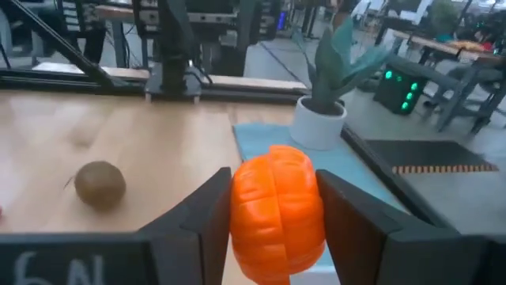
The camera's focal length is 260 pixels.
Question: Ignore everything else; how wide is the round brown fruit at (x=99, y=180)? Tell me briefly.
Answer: 5.8 cm or so.

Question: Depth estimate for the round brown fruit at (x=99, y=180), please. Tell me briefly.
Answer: Around 29.5 cm.

